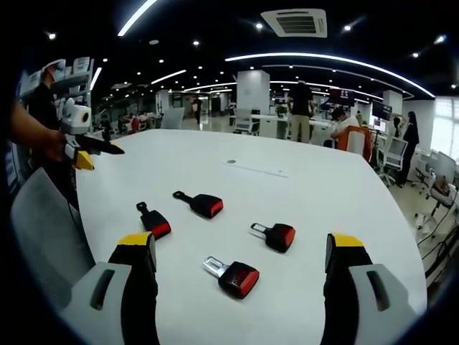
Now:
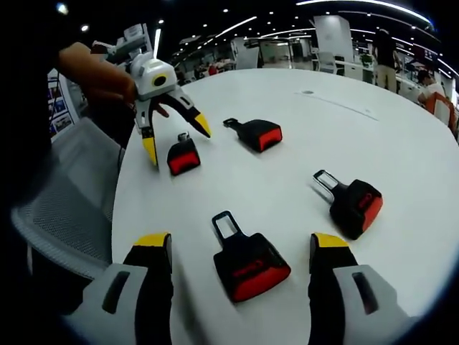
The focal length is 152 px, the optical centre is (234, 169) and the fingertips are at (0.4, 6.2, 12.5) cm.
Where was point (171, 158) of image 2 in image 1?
[149, 228]
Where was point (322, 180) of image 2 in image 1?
[256, 228]
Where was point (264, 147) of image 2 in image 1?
[213, 214]
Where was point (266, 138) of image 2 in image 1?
[214, 208]
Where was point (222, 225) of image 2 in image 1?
[211, 264]
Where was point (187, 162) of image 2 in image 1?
[162, 230]
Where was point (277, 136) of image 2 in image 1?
[220, 206]
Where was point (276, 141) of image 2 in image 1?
[220, 209]
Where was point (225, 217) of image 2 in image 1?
[211, 259]
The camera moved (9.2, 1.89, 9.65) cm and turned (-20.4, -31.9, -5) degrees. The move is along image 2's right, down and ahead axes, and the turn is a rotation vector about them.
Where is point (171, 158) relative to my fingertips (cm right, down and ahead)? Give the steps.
Match in image 1: (149, 228)
Lens distortion: too large to triangulate
Estimated depth ≈ 22.2 cm
Right of the camera ≈ -9.9 cm
Down from the camera ≈ -1.7 cm
Offset = (right, down, depth) − fingertips = (-9.9, -1.7, 22.2) − (0.4, 6.2, 12.5) = (-10.3, -7.9, 9.7) cm
Between the fingers? no
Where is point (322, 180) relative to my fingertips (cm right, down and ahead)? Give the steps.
Match in image 1: (256, 228)
Lens distortion: too large to triangulate
Estimated depth ≈ 15.4 cm
Right of the camera ≈ 10.1 cm
Down from the camera ≈ 1.3 cm
Offset = (right, down, depth) − fingertips = (10.1, 1.3, 15.4) − (0.4, 6.2, 12.5) = (9.7, -4.9, 2.9) cm
Between the fingers? no
